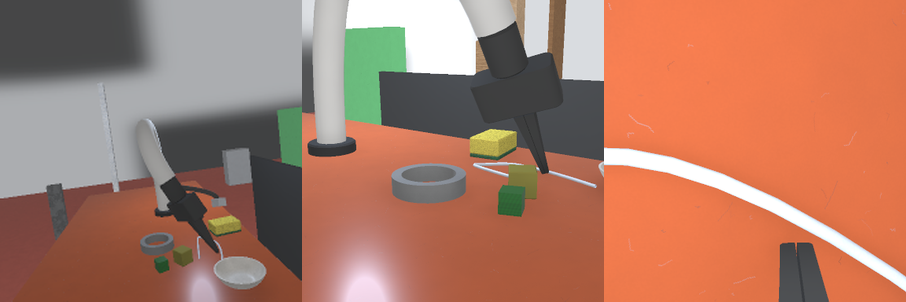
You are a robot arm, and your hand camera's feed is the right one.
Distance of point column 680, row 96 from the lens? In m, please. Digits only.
0.106
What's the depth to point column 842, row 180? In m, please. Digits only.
0.124
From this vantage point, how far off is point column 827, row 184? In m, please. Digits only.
0.123
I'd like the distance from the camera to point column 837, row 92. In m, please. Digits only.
0.118
